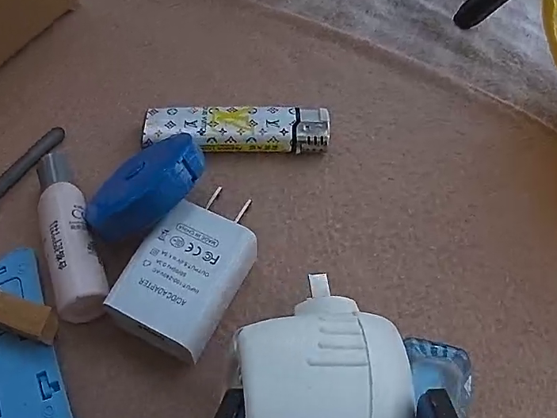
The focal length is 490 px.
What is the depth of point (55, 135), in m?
0.19
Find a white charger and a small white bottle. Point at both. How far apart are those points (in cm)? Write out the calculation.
White charger: at (181, 280), depth ≈ 15.1 cm
Small white bottle: at (66, 248), depth ≈ 15.2 cm
Difference in the image plane ≈ 4.6 cm
Depth difference = 15.2 - 15.1 = 0.1 cm
Distance = √(difference in the image plane² + depth difference²) = √(4.6² + 0.1²) = 4.6 cm
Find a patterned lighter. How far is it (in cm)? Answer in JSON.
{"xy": [236, 129], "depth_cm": 19.6}
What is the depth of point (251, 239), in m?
0.16
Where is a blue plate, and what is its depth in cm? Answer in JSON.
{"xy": [19, 367], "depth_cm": 14.3}
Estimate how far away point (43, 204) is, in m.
0.16
